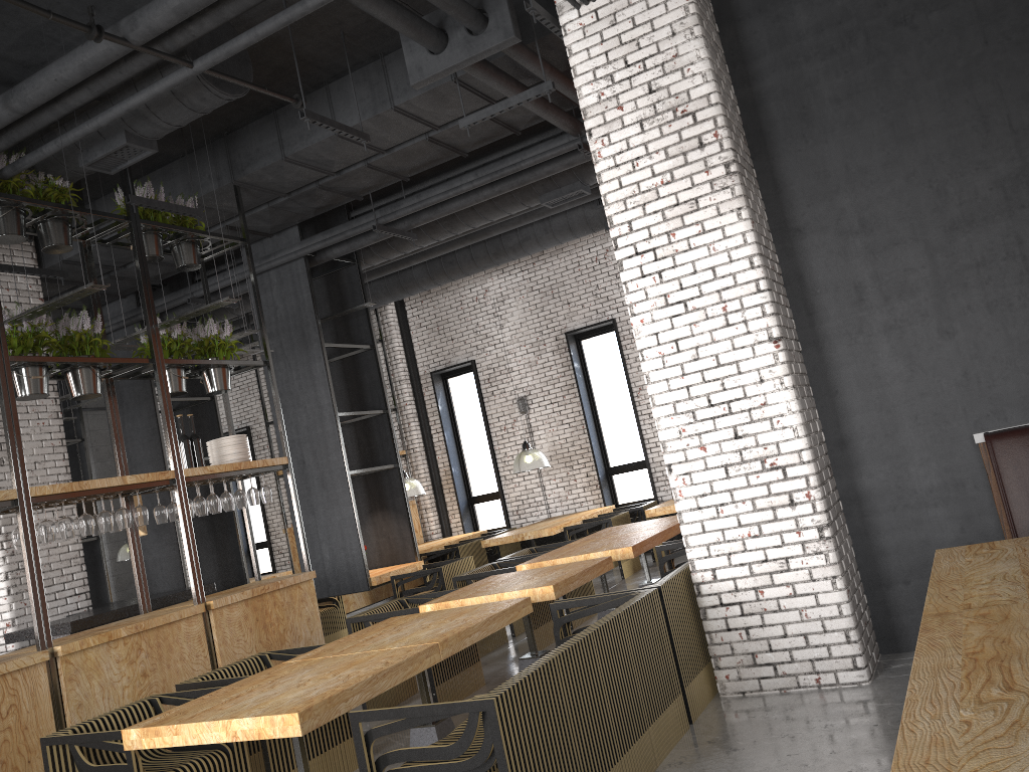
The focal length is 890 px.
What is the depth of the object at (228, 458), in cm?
752.2
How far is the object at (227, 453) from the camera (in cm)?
752.7
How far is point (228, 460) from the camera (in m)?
7.50
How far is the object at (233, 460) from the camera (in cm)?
751.9
